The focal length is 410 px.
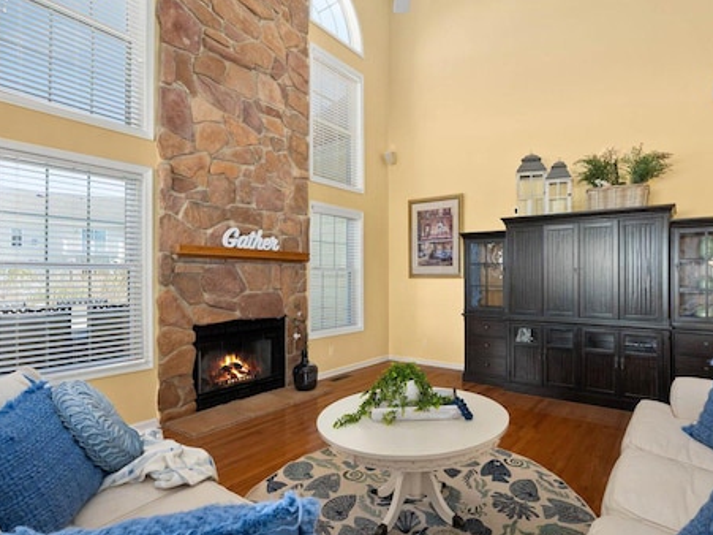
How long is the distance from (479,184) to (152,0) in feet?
12.3

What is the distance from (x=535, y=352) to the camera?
158 inches

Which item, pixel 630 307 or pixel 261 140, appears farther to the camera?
pixel 261 140

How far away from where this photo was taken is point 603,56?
13.6 feet

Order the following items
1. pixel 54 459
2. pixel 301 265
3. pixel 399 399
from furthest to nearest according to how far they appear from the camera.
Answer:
1. pixel 301 265
2. pixel 399 399
3. pixel 54 459

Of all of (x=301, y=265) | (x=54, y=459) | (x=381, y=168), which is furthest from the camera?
(x=381, y=168)

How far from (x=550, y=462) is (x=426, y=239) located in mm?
3488

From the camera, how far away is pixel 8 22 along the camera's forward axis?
314 cm

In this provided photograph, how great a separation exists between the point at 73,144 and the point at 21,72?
0.51 m

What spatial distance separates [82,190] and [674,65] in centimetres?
543

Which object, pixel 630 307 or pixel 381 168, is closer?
pixel 630 307

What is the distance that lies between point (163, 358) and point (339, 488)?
2.06m

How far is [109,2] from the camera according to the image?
3.63 metres

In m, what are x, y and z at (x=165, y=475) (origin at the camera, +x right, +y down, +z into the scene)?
(-0.74, 0.83, 1.73)

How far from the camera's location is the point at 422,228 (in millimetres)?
5616

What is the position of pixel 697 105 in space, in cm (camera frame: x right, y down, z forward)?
(333, -158, 353)

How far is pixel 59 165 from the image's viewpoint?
3310mm

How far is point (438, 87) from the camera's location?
5.54m

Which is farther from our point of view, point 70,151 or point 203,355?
point 203,355

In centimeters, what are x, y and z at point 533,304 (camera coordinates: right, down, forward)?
(189, 40, 405)

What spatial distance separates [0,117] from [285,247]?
239 cm

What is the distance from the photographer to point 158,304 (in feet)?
12.3

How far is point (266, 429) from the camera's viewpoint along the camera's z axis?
347 centimetres
